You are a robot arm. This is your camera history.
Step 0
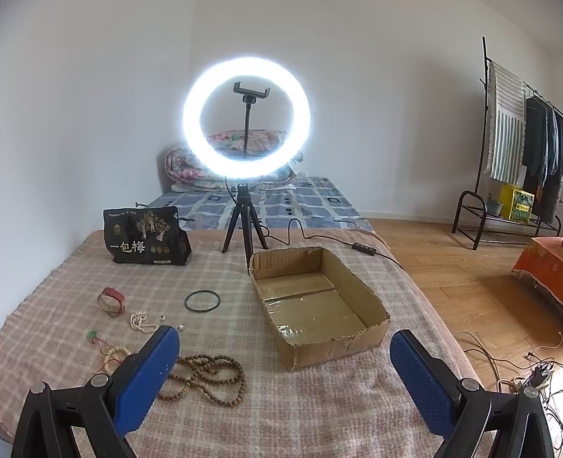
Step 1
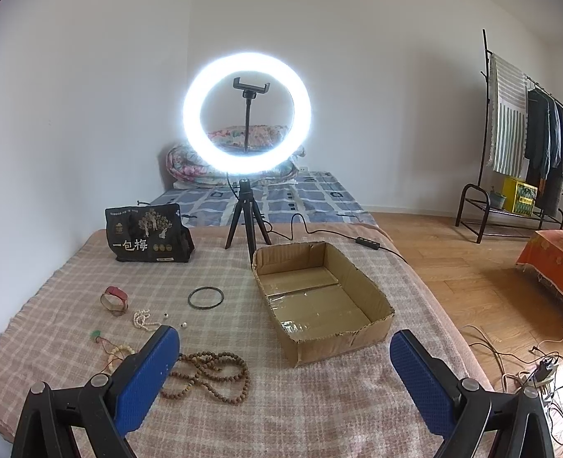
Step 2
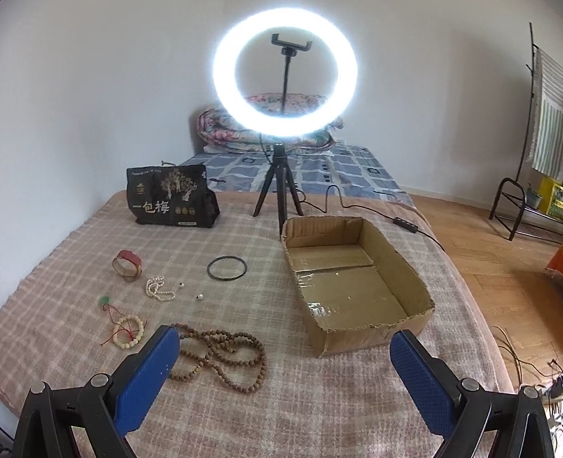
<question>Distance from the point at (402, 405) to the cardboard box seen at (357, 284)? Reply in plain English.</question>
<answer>I'd say 21 centimeters.</answer>
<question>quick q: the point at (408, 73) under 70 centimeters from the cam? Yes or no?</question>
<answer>no</answer>
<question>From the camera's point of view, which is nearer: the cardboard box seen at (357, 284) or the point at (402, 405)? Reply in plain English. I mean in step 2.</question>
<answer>The point at (402, 405), it seems.</answer>
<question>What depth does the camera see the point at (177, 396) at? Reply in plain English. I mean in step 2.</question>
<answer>About 23 centimeters.</answer>
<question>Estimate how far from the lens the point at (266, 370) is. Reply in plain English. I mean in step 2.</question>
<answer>27 centimeters, roughly.</answer>
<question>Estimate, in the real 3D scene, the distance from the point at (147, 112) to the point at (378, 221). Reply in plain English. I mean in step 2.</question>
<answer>That's roughly 93 centimeters.</answer>
